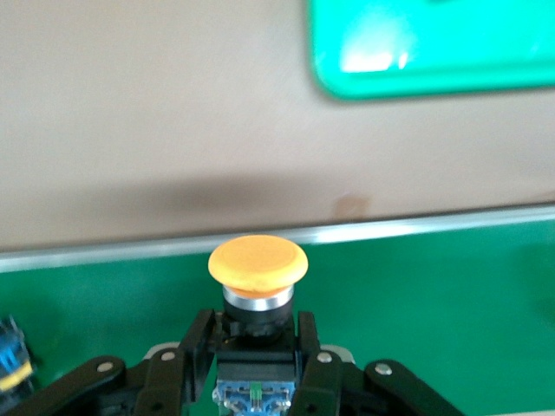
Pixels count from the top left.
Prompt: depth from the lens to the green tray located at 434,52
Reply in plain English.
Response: It's about 25.5 centimetres away.

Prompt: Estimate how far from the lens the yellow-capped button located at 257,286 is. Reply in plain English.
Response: Maybe 12.8 centimetres.

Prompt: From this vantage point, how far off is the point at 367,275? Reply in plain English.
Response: I'd say 22.5 centimetres.

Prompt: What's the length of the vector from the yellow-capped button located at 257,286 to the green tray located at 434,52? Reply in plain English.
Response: Close to 23.4 centimetres.

